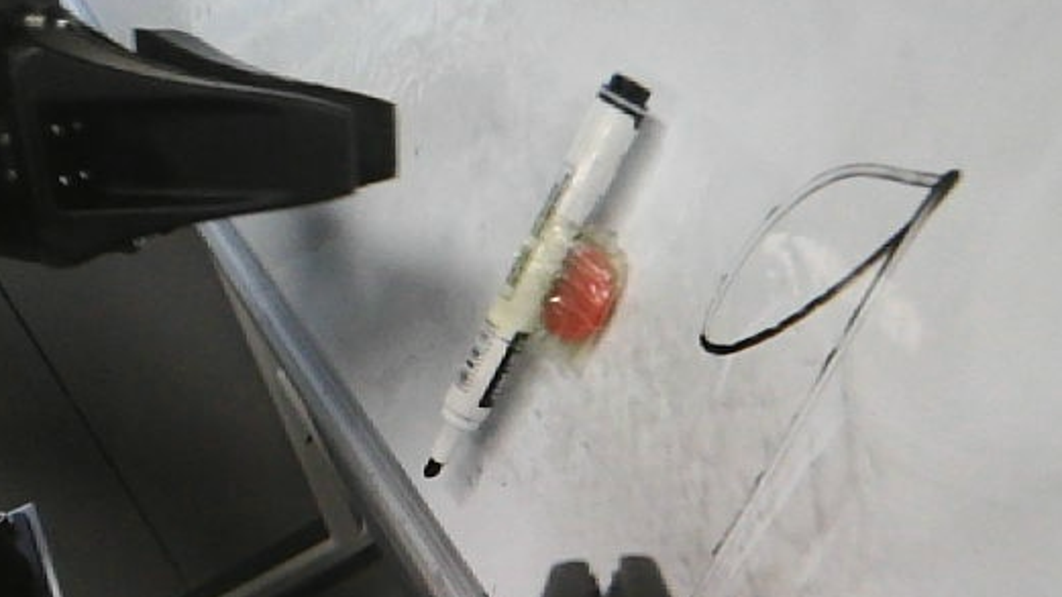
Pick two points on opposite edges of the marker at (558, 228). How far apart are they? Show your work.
Real span ≈ 14.0 cm
Edge pixels: (434, 476), (633, 81)
Apparent span = √((633 − 434)² + (476 − 81)²) = 442 px
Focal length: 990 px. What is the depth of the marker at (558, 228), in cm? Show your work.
Depth = focal length × real span / apparent span = 990 × 14.0 / 442 = 31.4 cm
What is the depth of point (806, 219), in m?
0.262
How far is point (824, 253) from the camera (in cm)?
25.7
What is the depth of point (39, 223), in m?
0.231
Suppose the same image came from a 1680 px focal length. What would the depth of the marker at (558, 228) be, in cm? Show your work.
Depth = focal length × real span / apparent span = 1680 × 14.0 / 442 = 53.2 cm
